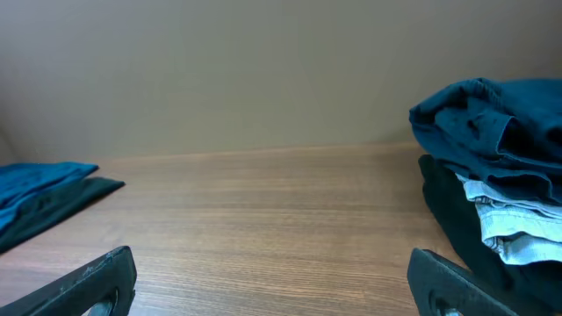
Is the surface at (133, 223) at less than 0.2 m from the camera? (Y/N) N
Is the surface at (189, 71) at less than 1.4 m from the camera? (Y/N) Y
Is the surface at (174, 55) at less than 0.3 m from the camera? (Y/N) N
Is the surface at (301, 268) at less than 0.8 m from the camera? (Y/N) Y
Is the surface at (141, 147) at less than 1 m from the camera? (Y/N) Y
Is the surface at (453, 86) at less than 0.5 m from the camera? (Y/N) Y
